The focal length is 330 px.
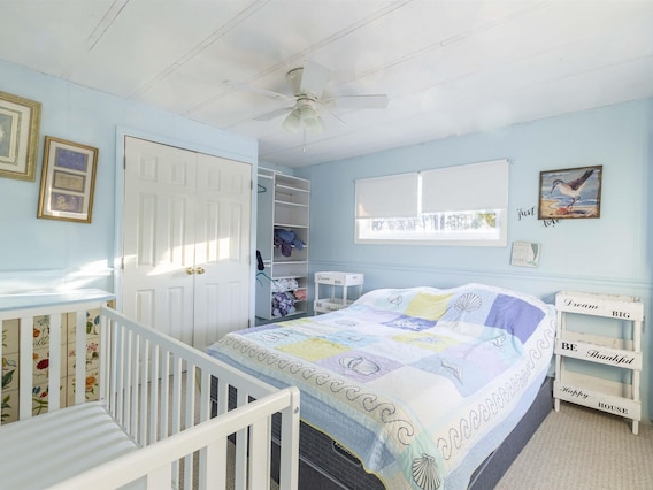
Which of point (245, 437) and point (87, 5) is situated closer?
point (245, 437)

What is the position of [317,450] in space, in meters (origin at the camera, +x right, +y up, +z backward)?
(-0.04, -0.88, -1.43)

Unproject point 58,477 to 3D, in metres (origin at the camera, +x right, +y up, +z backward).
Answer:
(-0.86, -0.75, -1.08)

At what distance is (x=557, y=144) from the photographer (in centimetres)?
271

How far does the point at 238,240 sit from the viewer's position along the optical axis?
3438mm

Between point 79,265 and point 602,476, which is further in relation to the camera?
point 79,265

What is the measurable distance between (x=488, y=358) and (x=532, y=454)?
681 mm

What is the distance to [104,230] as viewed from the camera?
102 inches

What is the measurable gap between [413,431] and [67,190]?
2.66 metres

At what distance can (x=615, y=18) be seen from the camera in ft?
5.22

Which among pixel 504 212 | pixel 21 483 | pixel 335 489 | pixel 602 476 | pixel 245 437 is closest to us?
pixel 245 437

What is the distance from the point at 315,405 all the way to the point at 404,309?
160cm

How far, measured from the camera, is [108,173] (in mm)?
2606

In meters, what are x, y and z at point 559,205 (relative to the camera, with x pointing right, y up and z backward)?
(1.87, 0.32, -2.67)

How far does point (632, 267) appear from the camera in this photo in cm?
240

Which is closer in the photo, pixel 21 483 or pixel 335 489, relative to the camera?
pixel 21 483

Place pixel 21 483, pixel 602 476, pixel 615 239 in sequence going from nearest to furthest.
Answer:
pixel 21 483
pixel 602 476
pixel 615 239

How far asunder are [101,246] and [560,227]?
142 inches

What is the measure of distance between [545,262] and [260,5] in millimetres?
2731

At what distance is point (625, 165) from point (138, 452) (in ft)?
10.7

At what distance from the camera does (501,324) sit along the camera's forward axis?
230cm

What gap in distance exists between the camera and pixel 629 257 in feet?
7.91

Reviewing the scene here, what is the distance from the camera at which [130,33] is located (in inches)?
70.8
